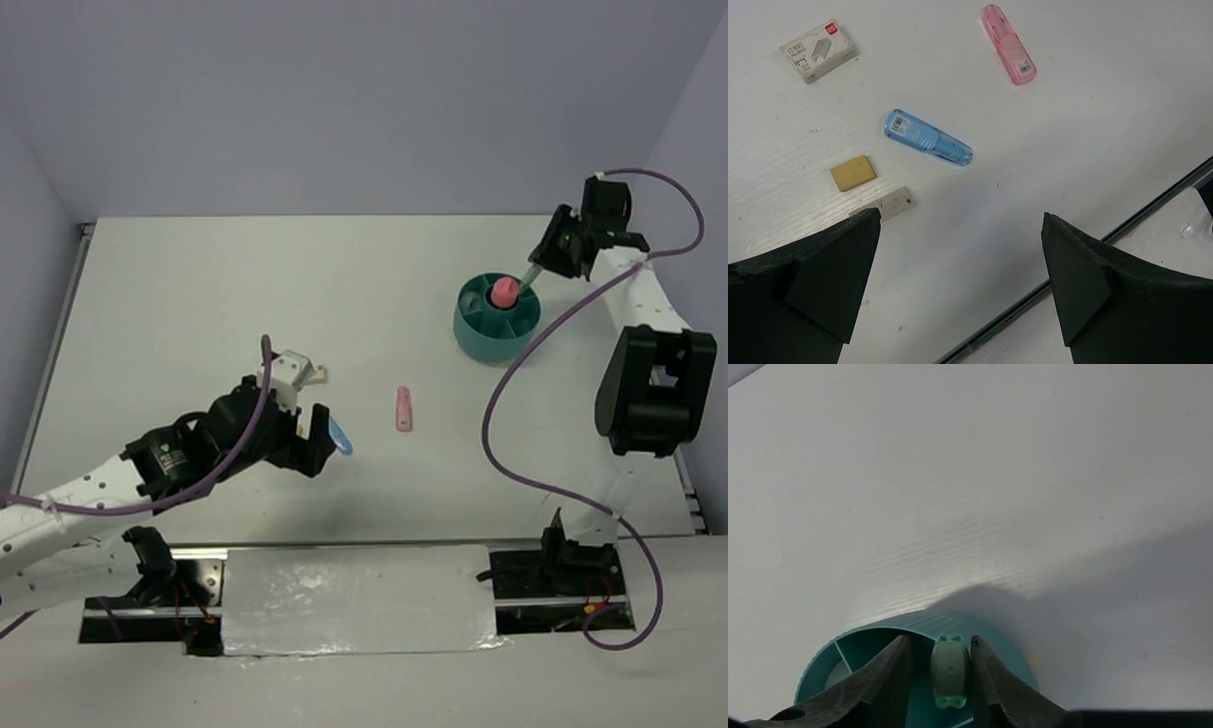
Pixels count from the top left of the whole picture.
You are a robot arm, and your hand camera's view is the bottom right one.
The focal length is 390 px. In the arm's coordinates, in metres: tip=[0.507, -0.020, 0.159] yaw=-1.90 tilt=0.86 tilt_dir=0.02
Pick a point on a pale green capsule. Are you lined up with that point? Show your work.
Pale green capsule: at (949, 671)
Spot straight below the gripper: (1019, 608)
Gap right in the image ≈ 0.010 m, ignoring height (the point only appears left of the landing spot because of the viewpoint)
Gap up in the image ≈ -0.005 m
Image right, in the arm's axes = (cos(yaw), sin(yaw)) = (cos(-1.90), sin(-1.90)) = (-0.323, -0.946)
Image up, in the arm's axes = (-sin(yaw), cos(yaw)) = (0.946, -0.323)
Move = gap right × image right + gap up × image up = 0.010 × (-0.323, -0.946) + (-0.005) × (0.946, -0.323) = (-0.008, -0.008) m
New position = tip + move = (0.507, -0.020) + (-0.008, -0.008) = (0.499, -0.028) m
Distance to move = √((-0.008)² + (-0.008)²) = 0.011 m
Lined up (within 0.02 m)? 0.011 < 0.02, so yes
